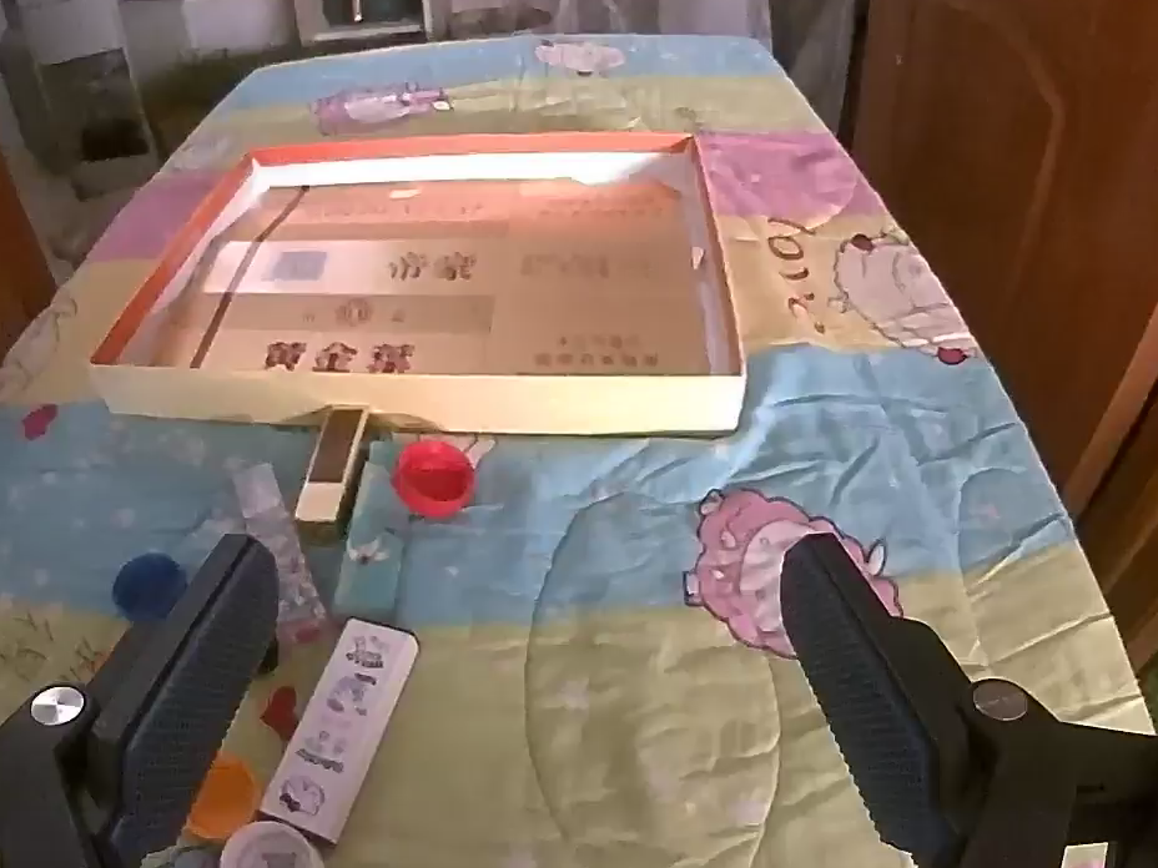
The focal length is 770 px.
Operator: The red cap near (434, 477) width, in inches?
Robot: Just about 1.3 in.
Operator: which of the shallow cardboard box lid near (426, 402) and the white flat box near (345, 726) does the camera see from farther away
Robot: The shallow cardboard box lid is farther.
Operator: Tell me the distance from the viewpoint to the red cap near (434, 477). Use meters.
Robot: Roughly 0.292 m from the viewpoint.
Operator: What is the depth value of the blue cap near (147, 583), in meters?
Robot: About 0.258 m from the camera.
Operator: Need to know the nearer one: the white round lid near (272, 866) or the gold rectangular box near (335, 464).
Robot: the white round lid
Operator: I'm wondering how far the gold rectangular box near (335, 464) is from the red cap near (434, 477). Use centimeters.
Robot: Looks like 4.0 cm.
